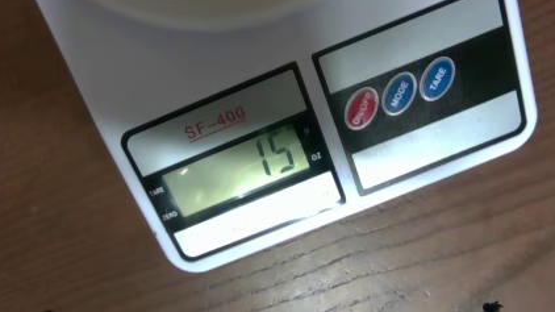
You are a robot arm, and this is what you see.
If an object at the centre and the red button at 364,103 were listed from right to left, would the red button at 364,103 be listed after or before the centre object?
Answer: before
If the gripper is at the image centre, which way, left or right, must it move in the image to get away from the red button at 364,103?
Answer: left
